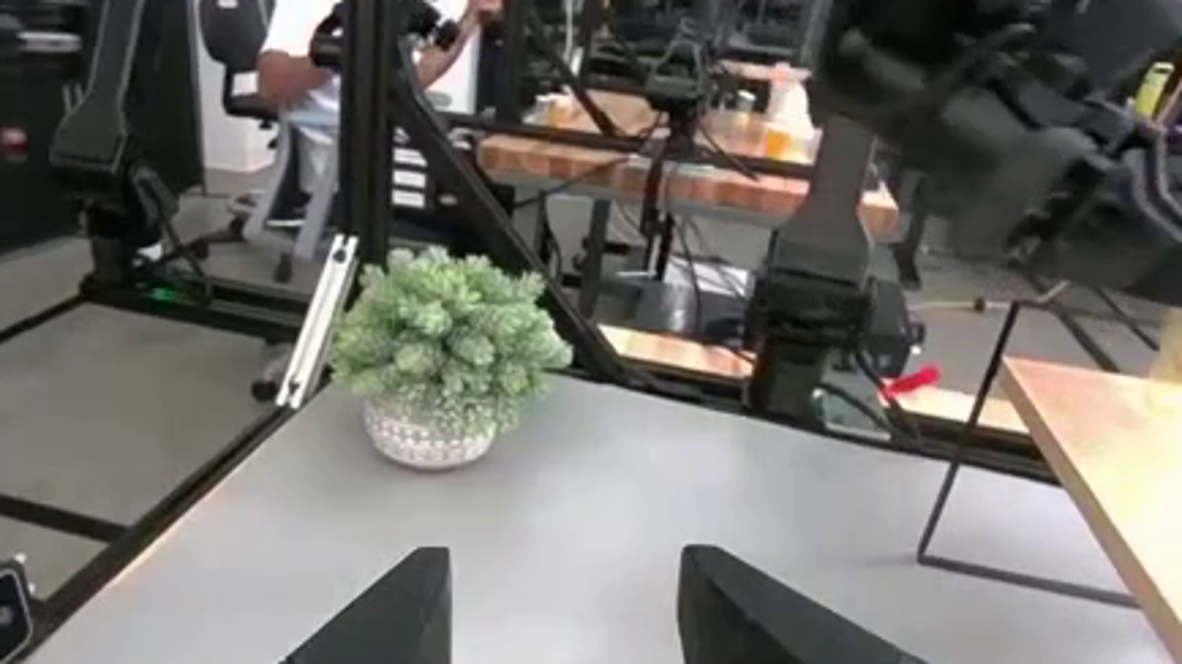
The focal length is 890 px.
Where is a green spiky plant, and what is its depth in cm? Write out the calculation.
Position in the image: (448, 344)
Edge pixels: (361, 299), (547, 376)
Size in the image = √((547 - 361)² + (376 - 299)²) = 201 px
Actual size ≈ 13.2 cm
Depth = focal length · actual size / size in the image = 890 · 13.2 / 201 = 58.4 cm
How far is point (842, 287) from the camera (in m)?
0.643
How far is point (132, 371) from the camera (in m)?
2.684
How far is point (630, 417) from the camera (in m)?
0.719
